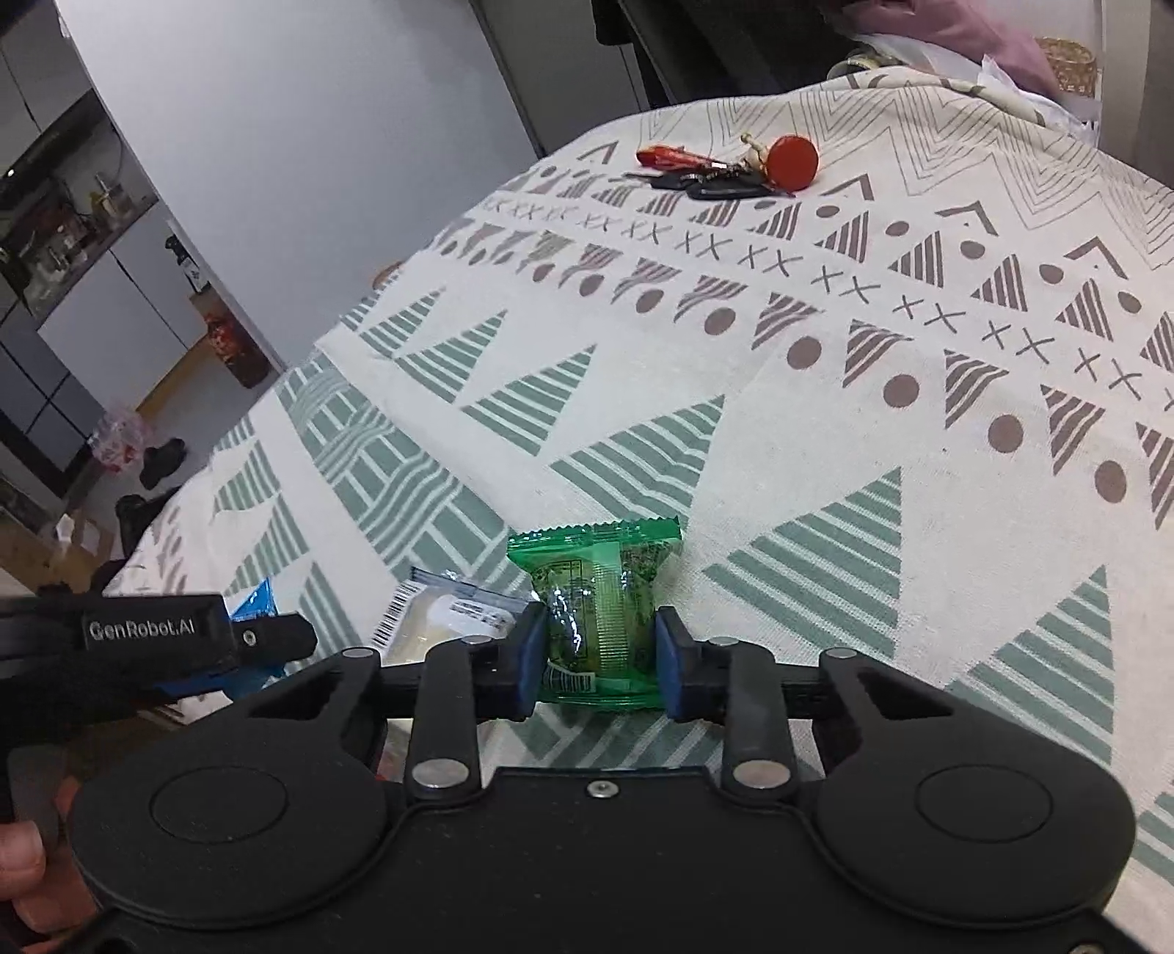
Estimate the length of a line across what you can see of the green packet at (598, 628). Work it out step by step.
Real size ≈ 4.8 cm
Edge pixels: (593, 524), (603, 709)
Size in pixels = √((603 - 593)² + (709 - 524)²) = 185 px
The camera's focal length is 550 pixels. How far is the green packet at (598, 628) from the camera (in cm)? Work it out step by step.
Depth = focal length × real size / size in pixels = 550 × 4.8 / 185 = 14.3 cm
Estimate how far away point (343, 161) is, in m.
1.05
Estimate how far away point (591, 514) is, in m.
0.21
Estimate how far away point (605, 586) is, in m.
0.14
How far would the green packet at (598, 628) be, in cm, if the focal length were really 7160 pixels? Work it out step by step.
Depth = focal length × real size / size in pixels = 7160 × 4.8 / 185 = 185.8 cm
